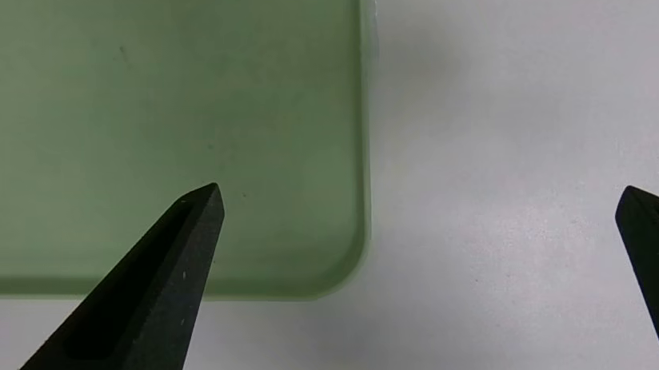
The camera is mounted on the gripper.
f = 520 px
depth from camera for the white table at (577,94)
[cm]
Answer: 23.2 centimetres
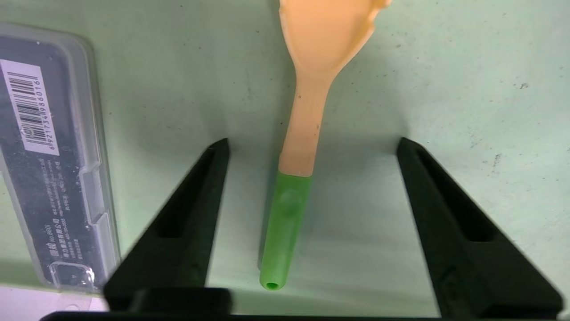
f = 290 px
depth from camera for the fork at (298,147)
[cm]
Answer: 11.8 centimetres
